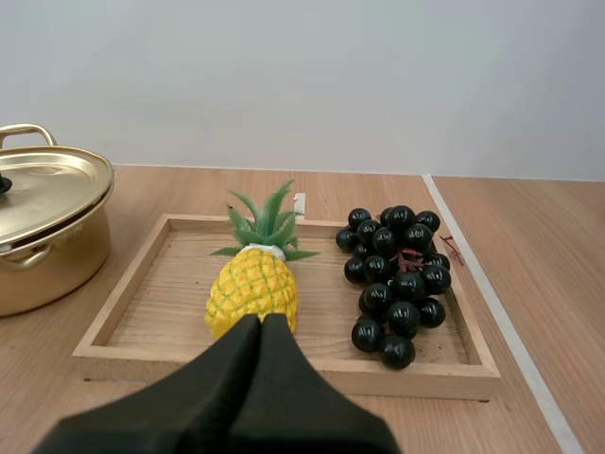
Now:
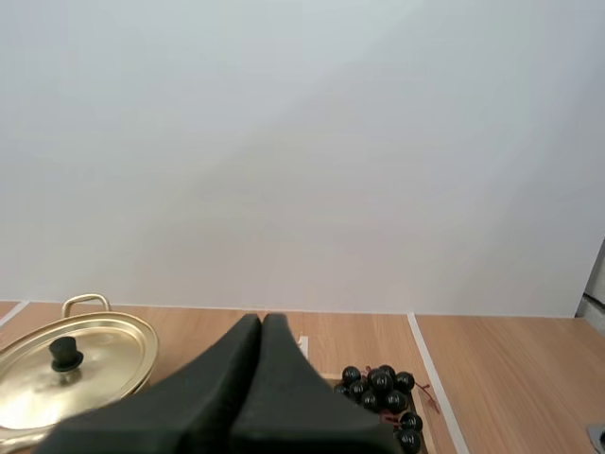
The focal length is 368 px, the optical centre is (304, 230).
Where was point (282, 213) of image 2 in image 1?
[273, 30]
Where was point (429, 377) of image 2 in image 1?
[450, 232]
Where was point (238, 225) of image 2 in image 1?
[217, 49]
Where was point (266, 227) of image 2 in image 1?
[252, 52]
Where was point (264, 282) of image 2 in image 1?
[252, 131]
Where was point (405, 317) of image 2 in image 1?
[420, 178]
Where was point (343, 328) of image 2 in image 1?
[347, 186]
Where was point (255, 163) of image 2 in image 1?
out of view
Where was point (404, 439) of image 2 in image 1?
[429, 276]
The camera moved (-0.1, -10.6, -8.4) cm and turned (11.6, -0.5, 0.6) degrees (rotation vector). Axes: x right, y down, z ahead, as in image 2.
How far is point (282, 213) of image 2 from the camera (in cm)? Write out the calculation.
Same point in image 1: (273, 30)
Lens distortion: small
Corrected for the turn = (273, 30) rotated by (-11.6, 0.5, -0.6) degrees = (277, 118)
Parallax in y = 118 − 213 = -95 px
Pixels from centre = 118 − 230 = -112 px
Depth = (focal length × move down − pixels from centre × move ahead) ÷ parallax = (368 × (-10.6) − (-112) × (-8.4)) ÷ (-95) = (-3900.8 − 940.8) ÷ (-95) = -4841.6 ÷ (-95) = 51.0 cm
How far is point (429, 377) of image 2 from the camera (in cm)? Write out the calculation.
Same point in image 1: (450, 232)
Lens distortion: small
Corrected for the turn = (450, 232) rotated by (-11.6, 0.5, -0.6) degrees = (457, 306)
Parallax in y = 306 − 377 = -71 px
Pixels from centre = 306 − 230 = 76 px
Depth = (focal length × move down − pixels from centre × move ahead) ÷ parallax = (368 × (-10.6) − 76 × (-8.4)) ÷ (-71) = (-3900.8 − (-638.4)) ÷ (-71) = -3262.4 ÷ (-71) = 45.9 cm
